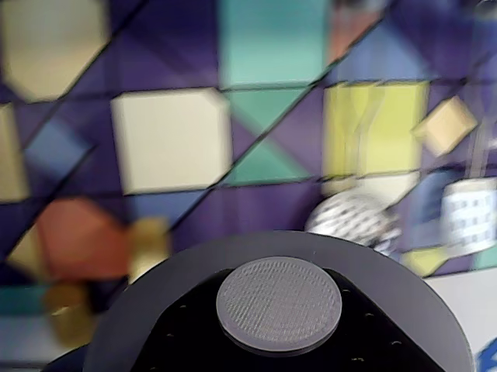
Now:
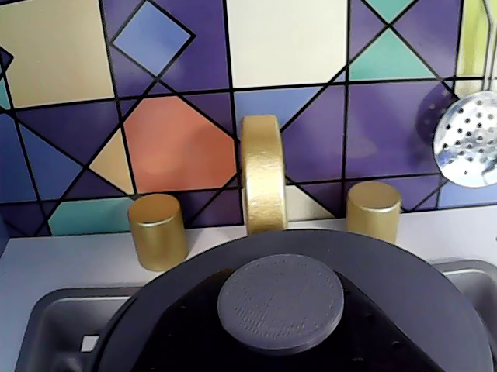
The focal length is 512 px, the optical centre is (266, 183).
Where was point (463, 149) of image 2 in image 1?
hidden
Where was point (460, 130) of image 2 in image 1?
[332, 221]
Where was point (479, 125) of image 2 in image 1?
[349, 216]
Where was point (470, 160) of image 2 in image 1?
hidden
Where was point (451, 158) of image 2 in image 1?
hidden
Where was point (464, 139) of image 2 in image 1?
[336, 229]
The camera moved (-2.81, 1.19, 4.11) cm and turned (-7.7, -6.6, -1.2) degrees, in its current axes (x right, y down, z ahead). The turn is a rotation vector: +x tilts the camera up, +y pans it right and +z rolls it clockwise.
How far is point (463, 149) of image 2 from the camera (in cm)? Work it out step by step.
In image 1: hidden, so can't triangulate
Depth ≈ 28.0 cm
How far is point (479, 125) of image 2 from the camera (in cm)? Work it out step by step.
In image 1: (349, 216)
Lens distortion: too large to triangulate
Depth ≈ 27.5 cm
